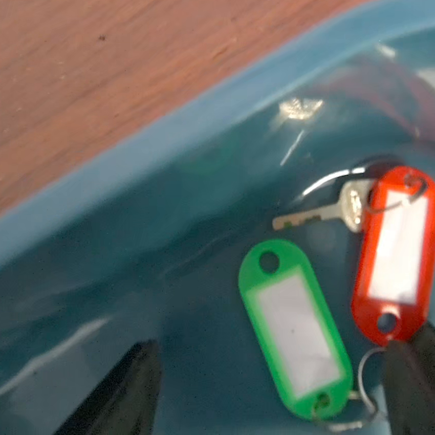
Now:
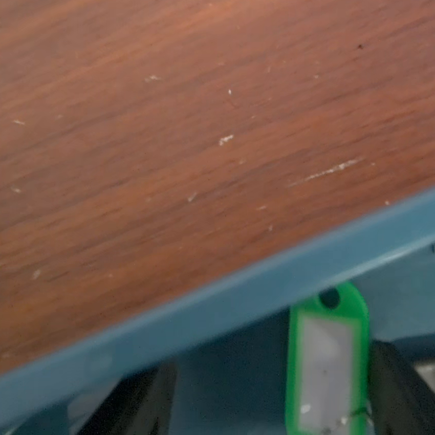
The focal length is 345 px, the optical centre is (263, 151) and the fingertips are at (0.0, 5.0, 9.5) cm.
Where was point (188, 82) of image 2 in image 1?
out of view
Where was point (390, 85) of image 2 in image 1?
[135, 70]
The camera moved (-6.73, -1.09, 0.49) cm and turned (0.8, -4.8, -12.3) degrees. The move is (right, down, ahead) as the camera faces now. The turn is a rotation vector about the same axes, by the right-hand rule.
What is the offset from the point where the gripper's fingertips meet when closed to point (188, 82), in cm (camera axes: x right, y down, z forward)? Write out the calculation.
In image 1: out of view, so can't triangulate
Depth by eye ≈ 11.6 cm
Right of the camera = (x - centre x) * depth / focal length = (188 - 263) * 11.6 / 345 = -2.5 cm
Down from the camera = (y - centre y) * depth / focal length = (82 - 151) * 11.6 / 345 = -2.3 cm
Offset = (right, down, depth) - fingertips = (-2.5, -2.3, 11.6) - (0.0, 5.0, 9.5) = (-2.5, -7.3, 2.1) cm
Between the fingers? no
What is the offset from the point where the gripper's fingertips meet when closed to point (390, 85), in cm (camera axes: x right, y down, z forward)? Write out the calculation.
In image 1: (135, 70)
Lens distortion: small
With the camera's turn undone = (135, 70) rotated by (-0.8, 4.8, 12.3) degrees = (186, 55)
Disparity in x = 186 - 390 = -204 px
Pixels from centre = 186 - 263 = -77 px
Depth = (focal length * move right - pixels from centre * move ahead) / disparity = (345 * (-6.73) - (-77) * 0.49) / (-204) = (-2321.85 - (-37.73)) / (-204) = -2284.12 / (-204) = 11.2 cm
Right of the camera = (x - centre x) * depth / focal length = (390 - 263) * 11.2 / 345 = 4.1 cm
Down from the camera = (y - centre y) * depth / focal length = (85 - 151) * 11.2 / 345 = -2.1 cm
Offset = (right, down, depth) - fingertips = (4.1, -2.1, 11.2) - (0.0, 5.0, 9.5) = (4.1, -7.1, 1.7) cm
Between the fingers? no
